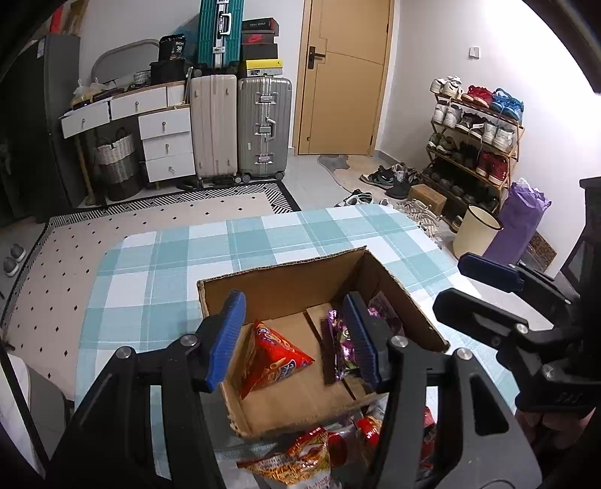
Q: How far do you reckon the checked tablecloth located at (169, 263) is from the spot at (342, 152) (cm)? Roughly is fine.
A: 228
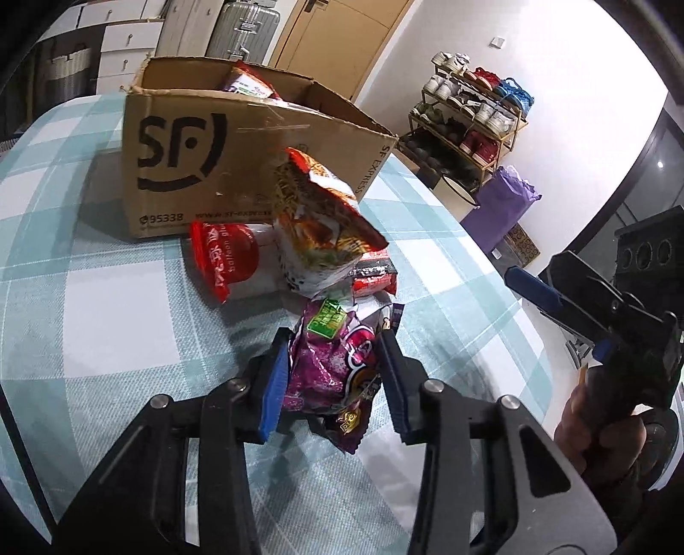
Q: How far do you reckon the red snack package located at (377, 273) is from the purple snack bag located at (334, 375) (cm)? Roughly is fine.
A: 9
